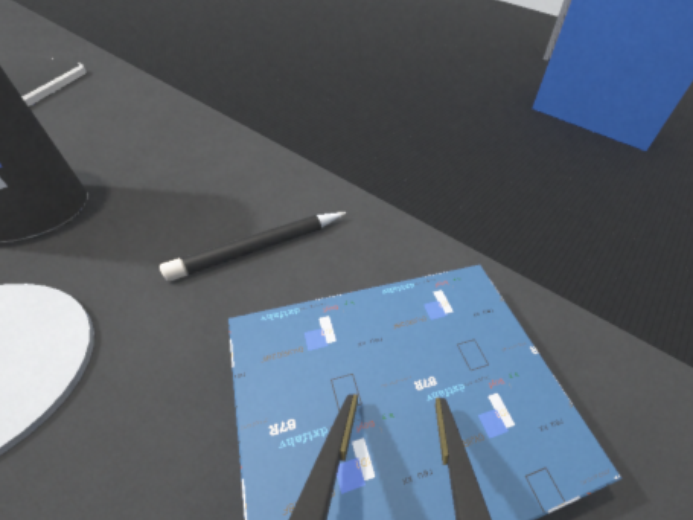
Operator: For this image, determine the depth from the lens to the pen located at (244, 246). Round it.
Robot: 23 centimetres.
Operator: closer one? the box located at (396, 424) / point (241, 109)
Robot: The box located at (396, 424).
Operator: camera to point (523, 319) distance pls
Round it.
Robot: 19 centimetres.
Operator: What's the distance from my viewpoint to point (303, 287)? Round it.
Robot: 22 centimetres.
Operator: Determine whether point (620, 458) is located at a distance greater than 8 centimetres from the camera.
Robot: Yes.
